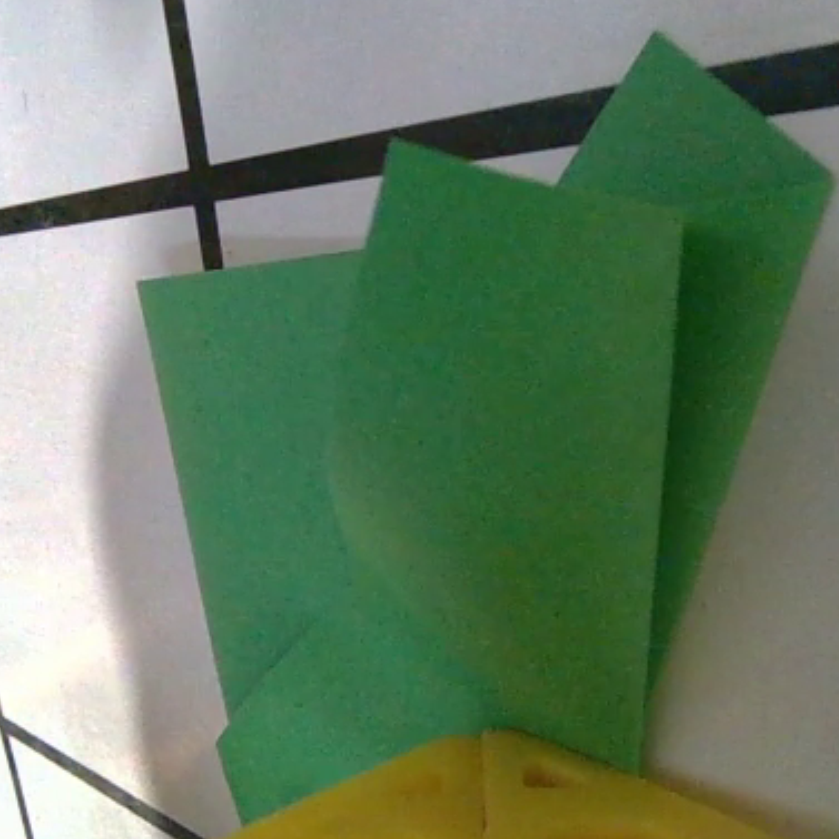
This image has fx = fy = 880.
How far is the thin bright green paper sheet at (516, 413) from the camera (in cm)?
8.1
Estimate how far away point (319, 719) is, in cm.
10.9
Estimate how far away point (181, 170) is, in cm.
10.2
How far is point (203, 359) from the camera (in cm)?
10.7
